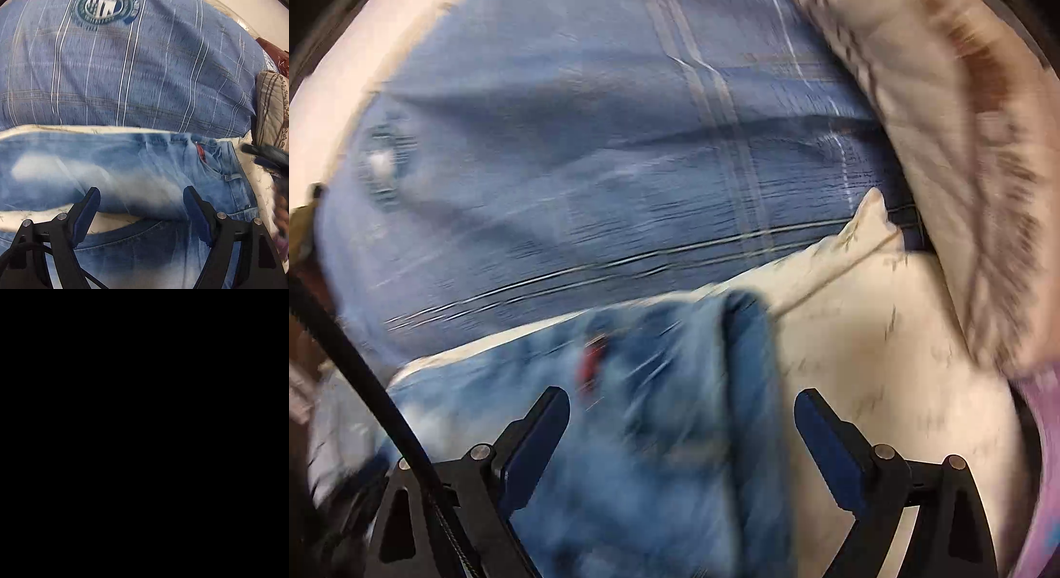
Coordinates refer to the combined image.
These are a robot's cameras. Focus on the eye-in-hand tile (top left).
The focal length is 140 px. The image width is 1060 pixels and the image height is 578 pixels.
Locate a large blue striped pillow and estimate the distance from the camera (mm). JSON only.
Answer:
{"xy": [118, 71], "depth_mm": 243}

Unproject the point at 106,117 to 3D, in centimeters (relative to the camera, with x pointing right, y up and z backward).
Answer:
(-7.9, 5.7, -27.6)

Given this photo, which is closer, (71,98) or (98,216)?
(98,216)

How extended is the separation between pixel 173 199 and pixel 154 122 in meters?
0.173

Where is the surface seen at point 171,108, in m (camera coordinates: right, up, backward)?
(0.061, 0.081, -0.294)

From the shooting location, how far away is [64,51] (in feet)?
0.650

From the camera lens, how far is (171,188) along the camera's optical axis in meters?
0.196

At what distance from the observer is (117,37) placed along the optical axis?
8.33 inches

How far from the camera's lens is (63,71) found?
0.215 m

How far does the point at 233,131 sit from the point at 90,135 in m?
0.374

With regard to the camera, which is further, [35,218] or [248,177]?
[248,177]

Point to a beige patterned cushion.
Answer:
(284,111)

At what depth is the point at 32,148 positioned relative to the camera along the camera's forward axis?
188 millimetres

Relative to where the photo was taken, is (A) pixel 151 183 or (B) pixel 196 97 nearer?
(A) pixel 151 183

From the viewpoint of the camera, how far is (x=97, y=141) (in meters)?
0.238

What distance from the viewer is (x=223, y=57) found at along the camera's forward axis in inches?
9.75

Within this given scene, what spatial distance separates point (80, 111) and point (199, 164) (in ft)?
0.861

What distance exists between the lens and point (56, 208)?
0.513 feet

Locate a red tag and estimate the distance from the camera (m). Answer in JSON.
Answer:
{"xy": [201, 153], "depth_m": 0.272}

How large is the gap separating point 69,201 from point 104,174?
71 millimetres
